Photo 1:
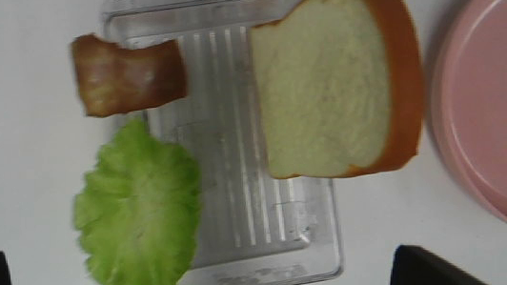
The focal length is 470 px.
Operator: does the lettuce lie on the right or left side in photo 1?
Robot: Left.
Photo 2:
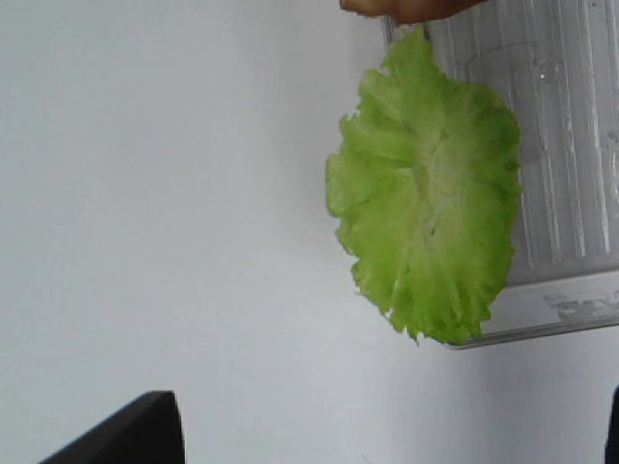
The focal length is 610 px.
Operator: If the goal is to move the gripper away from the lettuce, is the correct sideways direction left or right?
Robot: Left.
